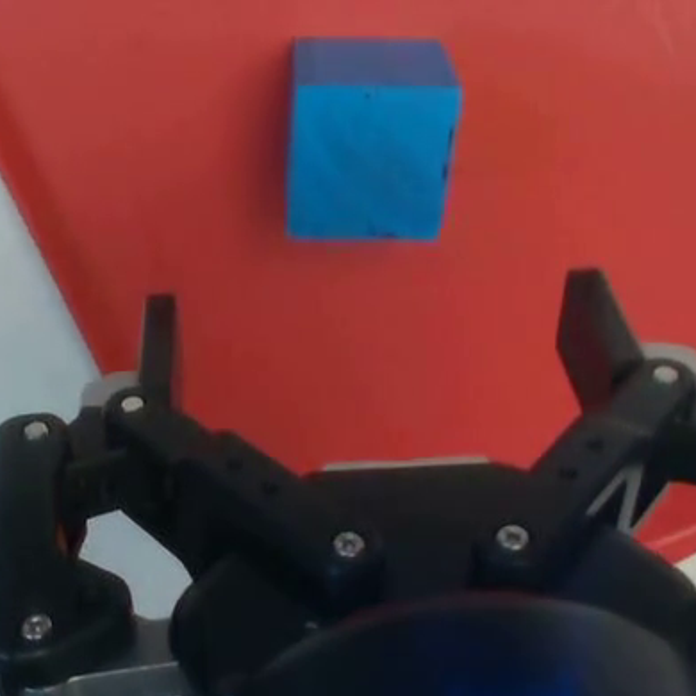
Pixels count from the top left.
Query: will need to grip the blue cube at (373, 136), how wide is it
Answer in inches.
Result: About 1.9 inches.
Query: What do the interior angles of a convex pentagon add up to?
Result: They add up to 540 degrees.
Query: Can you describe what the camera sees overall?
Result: A black two-fingered gripper reaches in from the bottom of the view with its fingers apart. Beyond it, a blue block rests on a red surface, and a pale area shows at the left edge.
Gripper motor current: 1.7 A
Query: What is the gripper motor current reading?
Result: 1.7 A
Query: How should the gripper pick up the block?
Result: Center the open fingers around two opposite sides of the block, then close them gently before lifting.
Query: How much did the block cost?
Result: I can't tell the block's price from a photo.
